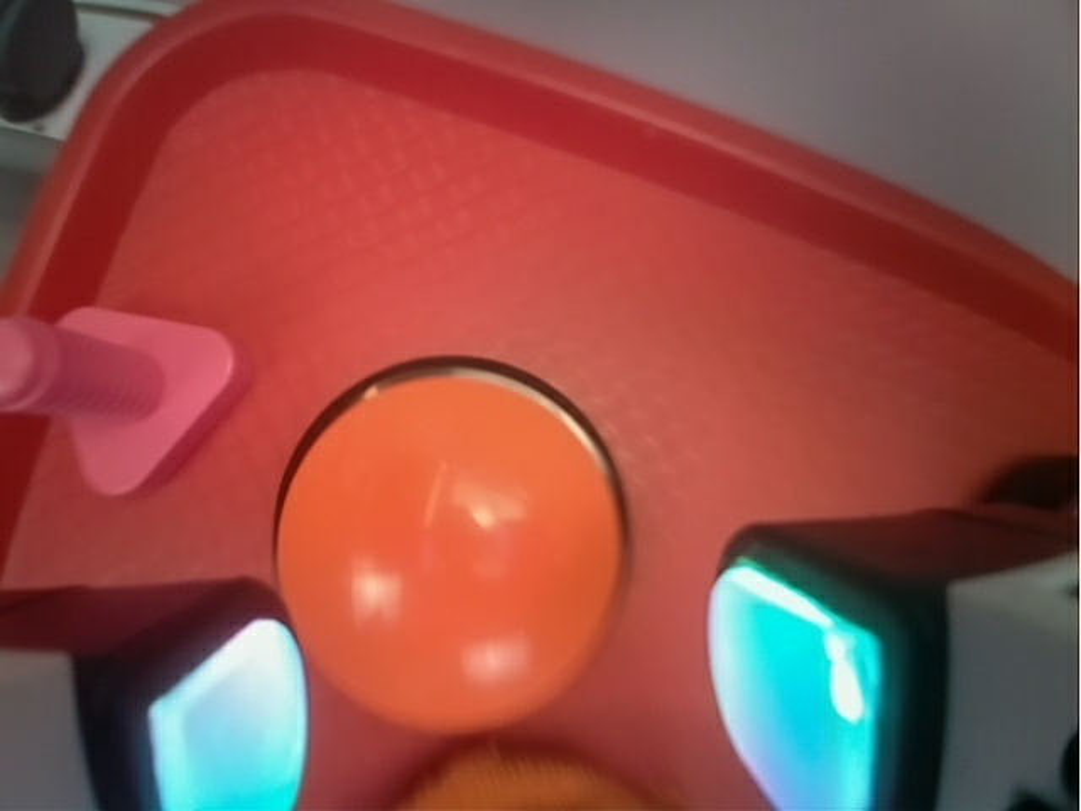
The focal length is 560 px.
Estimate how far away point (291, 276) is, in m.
0.149
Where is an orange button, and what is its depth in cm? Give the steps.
Position in the image: (451, 519)
Endpoints: (450, 369), (450, 730)
Apparent size = 730 − 369 = 361 px
Physical size ≈ 7.3 cm
Depth = focal length × physical size ÷ apparent size = 560 × 7.3 ÷ 361 = 11.3 cm
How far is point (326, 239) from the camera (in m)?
0.150
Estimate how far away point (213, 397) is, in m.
0.133
